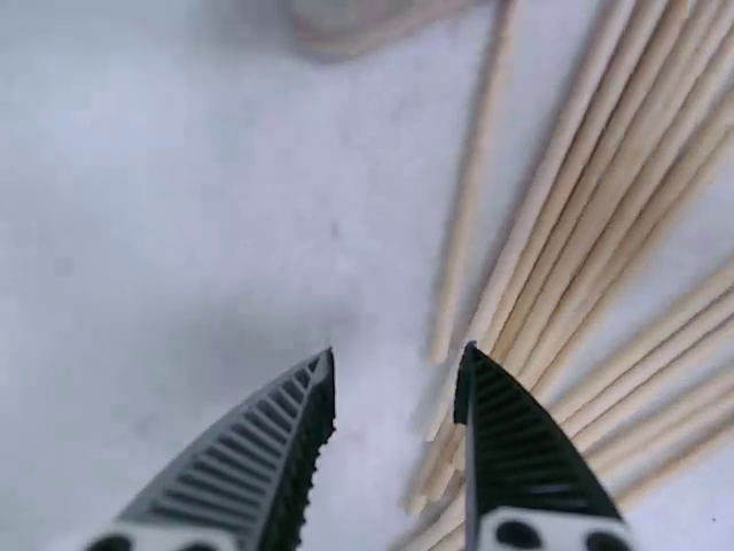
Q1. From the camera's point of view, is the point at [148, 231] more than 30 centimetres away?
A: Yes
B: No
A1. B

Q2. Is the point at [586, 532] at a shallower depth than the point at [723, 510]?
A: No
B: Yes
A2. B

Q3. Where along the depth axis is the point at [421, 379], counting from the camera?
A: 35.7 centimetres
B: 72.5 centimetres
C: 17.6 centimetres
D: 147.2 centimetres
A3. C

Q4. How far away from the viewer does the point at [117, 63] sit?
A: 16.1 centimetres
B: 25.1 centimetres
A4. A

